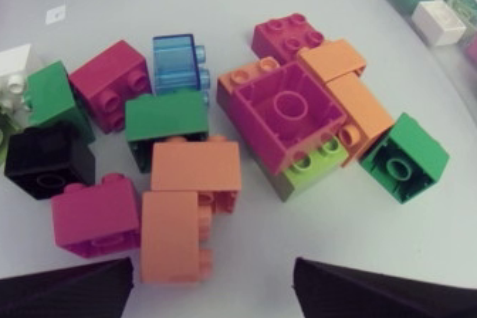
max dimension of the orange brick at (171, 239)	30 mm
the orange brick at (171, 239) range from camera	105 mm
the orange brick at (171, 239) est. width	19 mm
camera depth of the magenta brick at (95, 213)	107 mm
